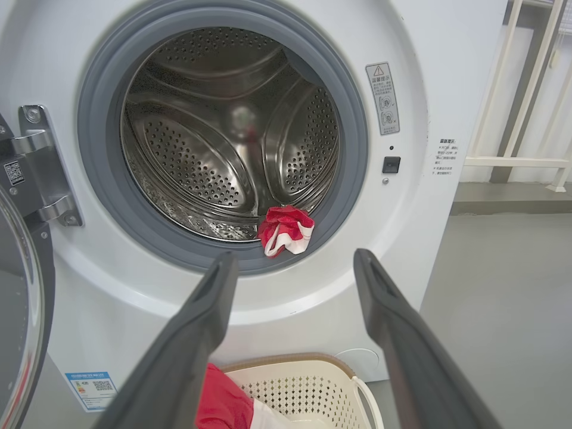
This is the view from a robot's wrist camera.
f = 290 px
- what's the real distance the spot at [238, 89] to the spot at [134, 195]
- 341mm
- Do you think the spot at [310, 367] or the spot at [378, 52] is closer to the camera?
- the spot at [378, 52]
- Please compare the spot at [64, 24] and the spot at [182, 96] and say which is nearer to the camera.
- the spot at [64, 24]
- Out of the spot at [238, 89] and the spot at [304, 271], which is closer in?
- the spot at [304, 271]
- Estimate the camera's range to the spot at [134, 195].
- 376mm
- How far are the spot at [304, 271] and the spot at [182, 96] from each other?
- 450mm
